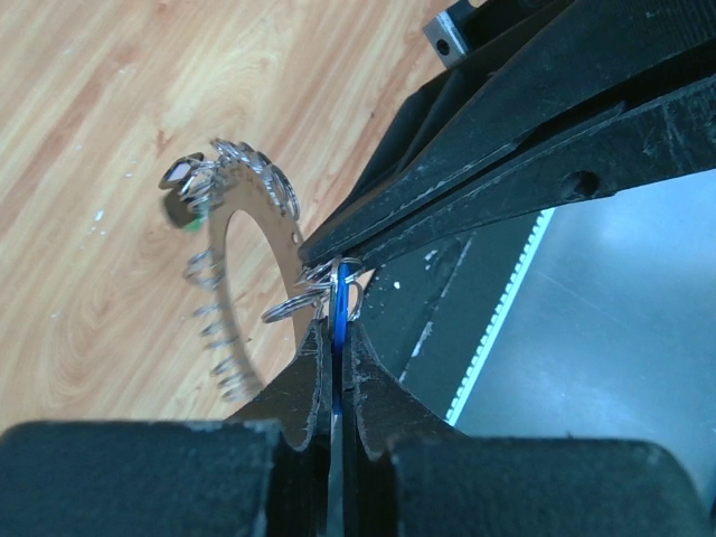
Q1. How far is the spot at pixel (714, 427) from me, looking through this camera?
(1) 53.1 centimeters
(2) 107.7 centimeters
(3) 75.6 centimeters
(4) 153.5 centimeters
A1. (1)

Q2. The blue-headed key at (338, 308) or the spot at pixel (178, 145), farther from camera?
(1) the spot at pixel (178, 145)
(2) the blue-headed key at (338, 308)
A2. (1)

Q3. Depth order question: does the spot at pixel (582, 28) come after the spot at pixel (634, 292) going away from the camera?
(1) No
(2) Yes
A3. (1)

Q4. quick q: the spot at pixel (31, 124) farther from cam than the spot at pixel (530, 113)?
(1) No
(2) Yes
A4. (2)

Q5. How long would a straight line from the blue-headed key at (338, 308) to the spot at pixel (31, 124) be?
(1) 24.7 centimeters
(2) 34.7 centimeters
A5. (2)

